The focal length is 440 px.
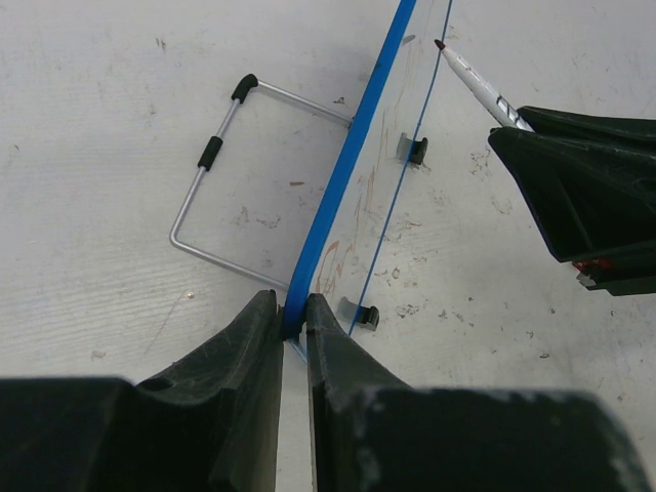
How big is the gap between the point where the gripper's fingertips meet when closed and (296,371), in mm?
197

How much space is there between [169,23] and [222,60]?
5.1 cm

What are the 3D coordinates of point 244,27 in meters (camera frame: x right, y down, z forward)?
(-0.072, -0.188, 0.379)

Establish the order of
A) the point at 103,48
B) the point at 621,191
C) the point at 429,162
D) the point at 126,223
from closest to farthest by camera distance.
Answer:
the point at 621,191 < the point at 126,223 < the point at 103,48 < the point at 429,162

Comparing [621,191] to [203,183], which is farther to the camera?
[203,183]

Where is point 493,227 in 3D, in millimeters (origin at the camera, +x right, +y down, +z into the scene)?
(156, -18, 428)

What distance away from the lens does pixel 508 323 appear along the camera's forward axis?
40.9 cm

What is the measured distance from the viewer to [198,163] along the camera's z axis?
1.099 feet

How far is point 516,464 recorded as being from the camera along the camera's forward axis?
0.03 meters

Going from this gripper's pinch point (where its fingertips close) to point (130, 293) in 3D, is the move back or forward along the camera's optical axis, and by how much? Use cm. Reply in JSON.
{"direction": "forward", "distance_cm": 15.1}

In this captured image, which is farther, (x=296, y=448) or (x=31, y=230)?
(x=296, y=448)

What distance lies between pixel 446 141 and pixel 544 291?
0.17 meters

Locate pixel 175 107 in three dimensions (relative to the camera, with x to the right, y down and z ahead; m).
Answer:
(-0.119, -0.108, 0.341)

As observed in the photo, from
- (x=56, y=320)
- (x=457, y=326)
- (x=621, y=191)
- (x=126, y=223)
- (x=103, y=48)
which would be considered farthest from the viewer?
(x=457, y=326)

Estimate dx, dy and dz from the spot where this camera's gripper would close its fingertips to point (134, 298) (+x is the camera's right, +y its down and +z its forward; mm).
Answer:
(-122, 18, 152)

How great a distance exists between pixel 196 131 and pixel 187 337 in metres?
0.16

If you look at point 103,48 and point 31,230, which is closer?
point 31,230

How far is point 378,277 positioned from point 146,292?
183mm

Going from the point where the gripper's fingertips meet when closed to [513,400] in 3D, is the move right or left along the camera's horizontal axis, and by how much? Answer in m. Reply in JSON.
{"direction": "right", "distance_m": 0.026}

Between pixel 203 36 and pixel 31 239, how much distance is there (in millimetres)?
209

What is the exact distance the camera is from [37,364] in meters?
0.27

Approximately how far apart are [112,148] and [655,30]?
0.68 metres

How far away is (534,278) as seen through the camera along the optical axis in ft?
1.42

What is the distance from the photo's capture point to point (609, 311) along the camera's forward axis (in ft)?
1.50

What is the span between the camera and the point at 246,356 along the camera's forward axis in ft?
0.29

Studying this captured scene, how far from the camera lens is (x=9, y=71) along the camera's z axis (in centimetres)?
30.3

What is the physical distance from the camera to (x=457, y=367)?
380mm
